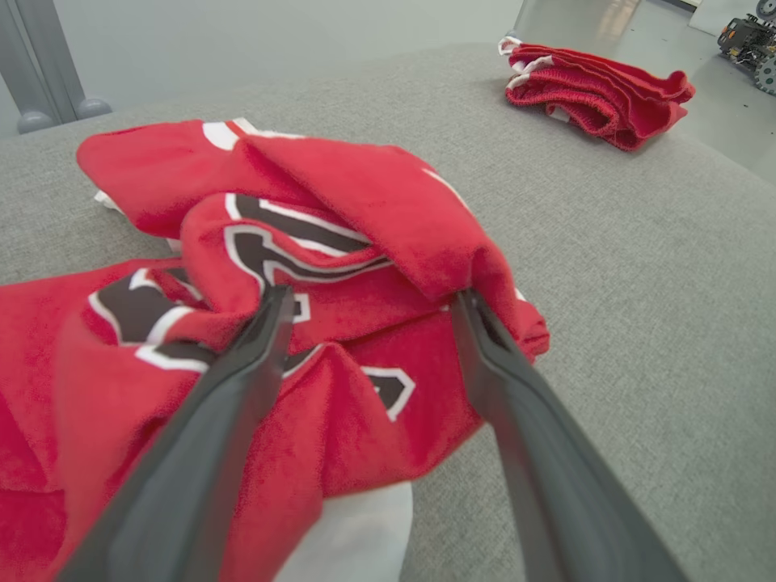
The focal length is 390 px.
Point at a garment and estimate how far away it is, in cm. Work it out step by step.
Location: (596, 91)
Edges: (508, 82), (682, 116)
Size in the image = √((682 − 508)² + (116 − 82)²) = 177 px
Real size ≈ 14.0 cm
Distance from the camera = focal length × real size / size in the image = 390 × 14.0 / 177 = 30.8 cm
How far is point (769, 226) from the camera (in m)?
0.31
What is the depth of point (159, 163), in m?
0.14
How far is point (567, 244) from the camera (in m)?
0.24
